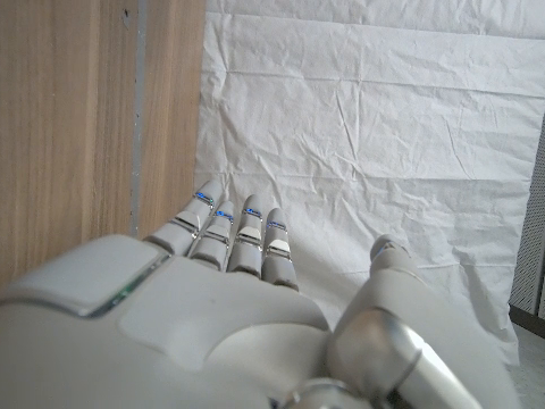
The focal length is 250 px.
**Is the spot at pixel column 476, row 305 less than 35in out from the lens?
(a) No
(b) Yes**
(b) Yes

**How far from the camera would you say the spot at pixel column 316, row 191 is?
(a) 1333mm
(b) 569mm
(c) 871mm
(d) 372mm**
(b) 569mm

